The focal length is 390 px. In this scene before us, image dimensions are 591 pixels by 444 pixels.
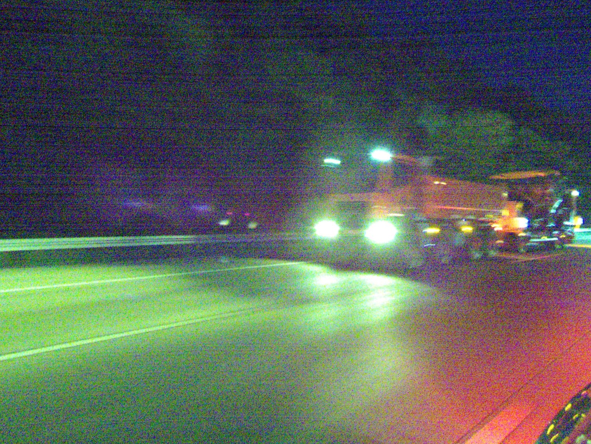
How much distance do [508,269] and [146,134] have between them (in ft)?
54.3

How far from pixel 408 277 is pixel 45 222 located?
39.5 ft

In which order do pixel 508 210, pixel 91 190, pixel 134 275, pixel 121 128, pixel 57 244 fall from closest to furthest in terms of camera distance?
pixel 134 275, pixel 57 244, pixel 91 190, pixel 508 210, pixel 121 128

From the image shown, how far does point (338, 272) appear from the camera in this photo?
10126 mm

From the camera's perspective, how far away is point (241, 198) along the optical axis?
69.2 feet

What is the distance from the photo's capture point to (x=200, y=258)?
12715mm

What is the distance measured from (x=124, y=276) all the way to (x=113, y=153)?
381 inches

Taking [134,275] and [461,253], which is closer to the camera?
[134,275]

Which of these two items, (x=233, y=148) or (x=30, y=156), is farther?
(x=233, y=148)

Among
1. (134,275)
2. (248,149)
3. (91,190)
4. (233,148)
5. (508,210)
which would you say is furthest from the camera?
(248,149)

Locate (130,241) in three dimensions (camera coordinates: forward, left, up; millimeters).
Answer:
(12214, 5377, -601)

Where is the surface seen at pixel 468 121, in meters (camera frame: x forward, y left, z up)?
(40.15, -17.23, 9.68)

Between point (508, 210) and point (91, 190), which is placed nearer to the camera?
point (91, 190)

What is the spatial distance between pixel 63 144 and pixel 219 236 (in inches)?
321

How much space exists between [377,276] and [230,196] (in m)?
12.3

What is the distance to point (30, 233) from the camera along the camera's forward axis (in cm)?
1248

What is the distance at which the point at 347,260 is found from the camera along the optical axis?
1293 centimetres

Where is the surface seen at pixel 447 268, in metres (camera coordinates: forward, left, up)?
(11.60, -4.37, -1.28)

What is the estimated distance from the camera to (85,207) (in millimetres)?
14535

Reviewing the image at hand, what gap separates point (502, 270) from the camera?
11.2m

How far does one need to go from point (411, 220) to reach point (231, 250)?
23.7ft

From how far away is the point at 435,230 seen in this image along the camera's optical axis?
12.6 metres

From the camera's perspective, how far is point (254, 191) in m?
21.1
